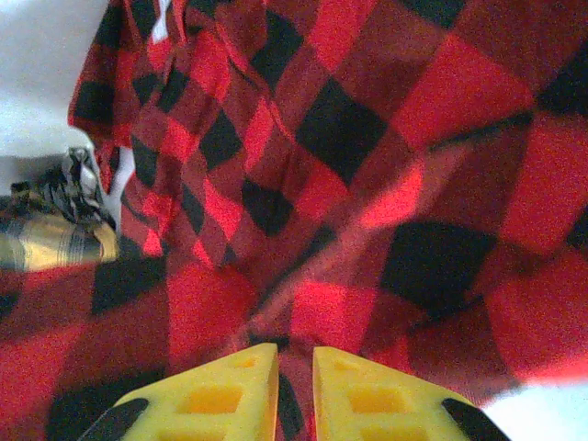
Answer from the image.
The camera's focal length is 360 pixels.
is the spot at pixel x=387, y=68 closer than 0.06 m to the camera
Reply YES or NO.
NO
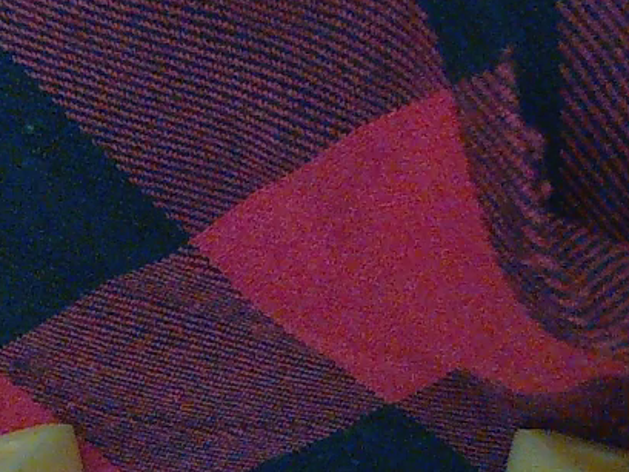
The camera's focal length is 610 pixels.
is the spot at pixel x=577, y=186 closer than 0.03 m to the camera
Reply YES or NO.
NO
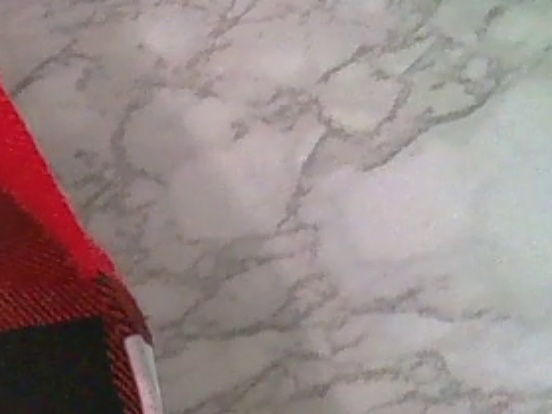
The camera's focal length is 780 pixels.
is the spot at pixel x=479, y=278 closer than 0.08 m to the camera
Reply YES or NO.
NO
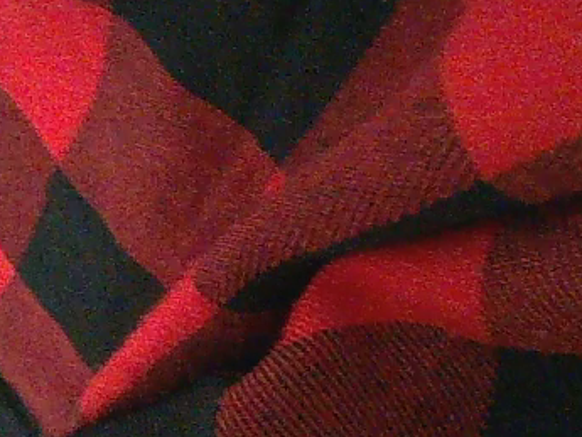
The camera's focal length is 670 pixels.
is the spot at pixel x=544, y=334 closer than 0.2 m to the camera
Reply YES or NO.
YES
